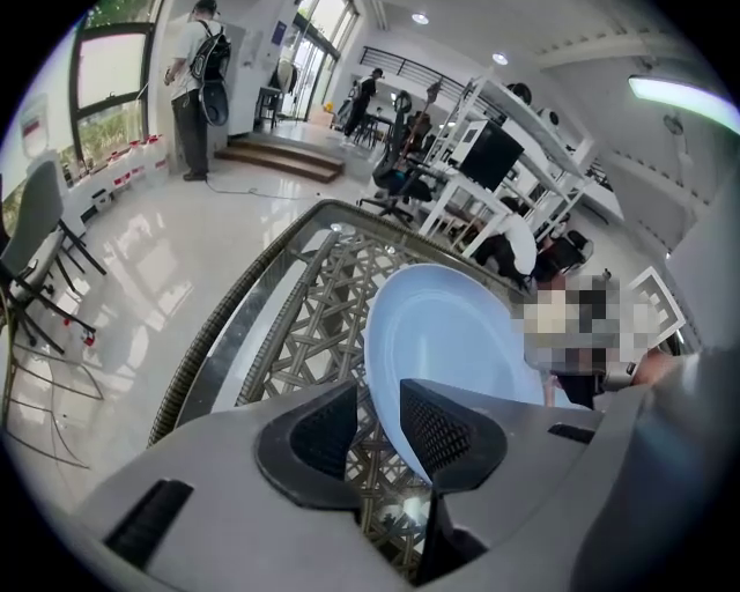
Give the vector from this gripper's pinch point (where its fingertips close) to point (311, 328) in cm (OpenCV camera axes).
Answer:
(-6.8, -2.2, 4.8)

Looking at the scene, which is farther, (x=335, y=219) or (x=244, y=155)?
(x=244, y=155)

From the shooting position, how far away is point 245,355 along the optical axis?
0.397 ft

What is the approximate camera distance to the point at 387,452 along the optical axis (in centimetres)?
12.0

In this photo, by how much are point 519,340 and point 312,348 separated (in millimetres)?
218

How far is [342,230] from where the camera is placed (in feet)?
0.856

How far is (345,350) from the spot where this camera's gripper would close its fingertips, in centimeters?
6.0

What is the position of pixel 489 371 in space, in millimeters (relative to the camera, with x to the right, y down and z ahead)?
(117, 79, 153)

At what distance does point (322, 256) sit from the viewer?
8.54 inches

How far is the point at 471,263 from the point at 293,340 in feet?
1.203

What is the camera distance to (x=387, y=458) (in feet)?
0.386

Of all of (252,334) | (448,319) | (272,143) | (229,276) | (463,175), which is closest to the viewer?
(252,334)

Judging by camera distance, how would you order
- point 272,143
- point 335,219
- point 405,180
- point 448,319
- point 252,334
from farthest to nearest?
point 272,143 → point 405,180 → point 335,219 → point 448,319 → point 252,334

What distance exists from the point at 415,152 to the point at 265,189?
319.8 cm

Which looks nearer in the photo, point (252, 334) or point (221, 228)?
point (252, 334)

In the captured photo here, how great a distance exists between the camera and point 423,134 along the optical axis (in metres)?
2.680

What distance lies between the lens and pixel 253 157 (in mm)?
1571

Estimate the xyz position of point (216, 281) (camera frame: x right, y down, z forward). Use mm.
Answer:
(-852, -74, 751)

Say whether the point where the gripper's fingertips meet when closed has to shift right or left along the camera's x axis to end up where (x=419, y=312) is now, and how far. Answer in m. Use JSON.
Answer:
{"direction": "right", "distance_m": 0.033}

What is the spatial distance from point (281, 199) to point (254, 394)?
1.737m

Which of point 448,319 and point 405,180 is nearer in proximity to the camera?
point 448,319

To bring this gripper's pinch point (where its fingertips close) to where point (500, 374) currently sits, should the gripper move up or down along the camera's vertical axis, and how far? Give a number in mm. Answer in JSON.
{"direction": "down", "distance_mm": 29}

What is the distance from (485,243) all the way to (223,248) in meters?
2.268

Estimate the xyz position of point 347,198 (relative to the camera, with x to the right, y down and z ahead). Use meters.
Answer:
(-0.306, -1.060, 1.757)

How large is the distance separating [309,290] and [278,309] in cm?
3.9

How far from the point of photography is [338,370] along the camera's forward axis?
0.145 metres

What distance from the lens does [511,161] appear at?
37.15 inches
